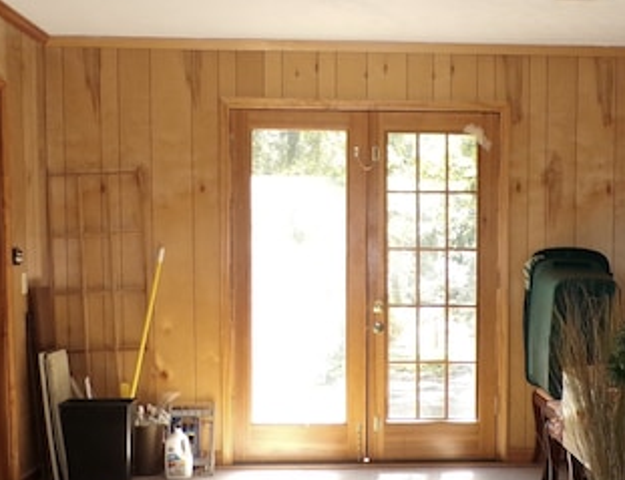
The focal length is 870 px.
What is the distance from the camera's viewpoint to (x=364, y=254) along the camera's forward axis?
541cm

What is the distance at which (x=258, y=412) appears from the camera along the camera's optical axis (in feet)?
18.0

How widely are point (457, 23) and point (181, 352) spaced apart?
257 centimetres

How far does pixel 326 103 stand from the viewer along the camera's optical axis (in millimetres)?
5403

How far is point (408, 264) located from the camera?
17.8 ft

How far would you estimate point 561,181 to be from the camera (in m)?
5.34

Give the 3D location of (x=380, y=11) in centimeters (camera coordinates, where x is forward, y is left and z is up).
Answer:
(467, -37, 121)

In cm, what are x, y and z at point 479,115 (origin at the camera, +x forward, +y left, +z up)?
(540, -105, 78)

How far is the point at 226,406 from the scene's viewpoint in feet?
17.8

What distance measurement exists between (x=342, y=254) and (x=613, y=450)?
2.80 m

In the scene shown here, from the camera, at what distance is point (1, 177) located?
490cm

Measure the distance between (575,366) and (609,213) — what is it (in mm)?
2592

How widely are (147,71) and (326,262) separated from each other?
1.58m

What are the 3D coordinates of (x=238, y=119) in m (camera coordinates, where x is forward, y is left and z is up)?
(5.50, 0.44, 0.74)

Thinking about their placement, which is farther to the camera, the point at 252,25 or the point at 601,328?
the point at 252,25

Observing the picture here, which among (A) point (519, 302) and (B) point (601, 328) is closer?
(B) point (601, 328)

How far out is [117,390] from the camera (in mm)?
5491

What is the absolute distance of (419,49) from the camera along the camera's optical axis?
537cm

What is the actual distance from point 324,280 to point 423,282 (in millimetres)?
615

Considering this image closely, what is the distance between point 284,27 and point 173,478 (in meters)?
2.69
